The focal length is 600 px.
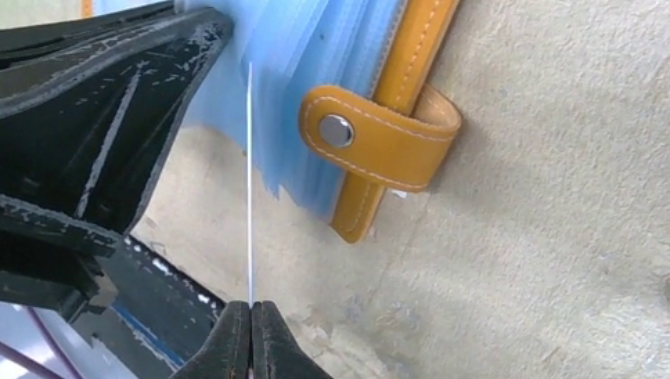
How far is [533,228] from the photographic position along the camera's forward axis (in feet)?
0.527

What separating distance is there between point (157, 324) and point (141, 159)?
17.4 cm

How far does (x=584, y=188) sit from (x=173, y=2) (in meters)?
0.133

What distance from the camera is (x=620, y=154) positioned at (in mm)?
141

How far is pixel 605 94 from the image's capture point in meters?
0.139

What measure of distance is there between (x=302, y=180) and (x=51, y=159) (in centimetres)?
7.4

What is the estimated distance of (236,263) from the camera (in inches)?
10.32

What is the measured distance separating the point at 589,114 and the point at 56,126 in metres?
0.134

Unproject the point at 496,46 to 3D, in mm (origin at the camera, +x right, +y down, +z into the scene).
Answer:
(37, -33, 151)

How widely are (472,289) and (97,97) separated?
0.400 feet

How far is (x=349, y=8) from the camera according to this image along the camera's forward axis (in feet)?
0.515

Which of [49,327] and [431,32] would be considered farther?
[49,327]

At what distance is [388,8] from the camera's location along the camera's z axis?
15.2 cm

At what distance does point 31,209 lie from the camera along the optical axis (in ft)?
0.518

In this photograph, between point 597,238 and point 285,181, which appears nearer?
point 597,238

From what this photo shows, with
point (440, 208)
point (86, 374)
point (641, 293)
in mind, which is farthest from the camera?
point (86, 374)

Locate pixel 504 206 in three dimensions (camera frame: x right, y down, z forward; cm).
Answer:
(4.4, 0.5, 16.4)

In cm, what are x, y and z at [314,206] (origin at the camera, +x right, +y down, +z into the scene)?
(-0.7, 0.6, 19.2)

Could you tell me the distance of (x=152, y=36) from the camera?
0.173m

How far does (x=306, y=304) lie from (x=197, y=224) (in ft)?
0.226

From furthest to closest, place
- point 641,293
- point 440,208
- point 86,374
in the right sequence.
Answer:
point 86,374 > point 440,208 > point 641,293

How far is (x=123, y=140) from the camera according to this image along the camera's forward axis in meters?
0.180

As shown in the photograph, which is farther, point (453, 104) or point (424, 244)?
point (424, 244)
